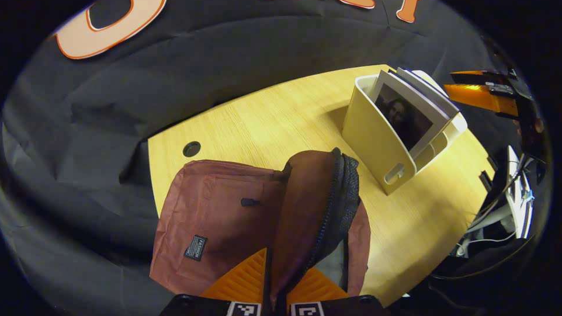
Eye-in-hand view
### Taking the spot at pixel (275, 193) as the closer one, how much farther is the spot at pixel (395, 200)?
a. 1.9 inches b. 0.9 inches
a

### Looking at this photo, is the spot at pixel (179, 57) farther from the camera than the spot at pixel (136, 144)?
a. No b. Yes
a

### i need the depth for the spot at pixel (300, 45)
a. 27.2 inches b. 16.4 inches
b

### How much distance separates the camera from the spot at pixel (164, 88)?
a. 8.7 inches b. 13.4 inches
b

### Quick one: depth of the spot at pixel (347, 299)?
a. 2.2 inches b. 3.2 inches
a

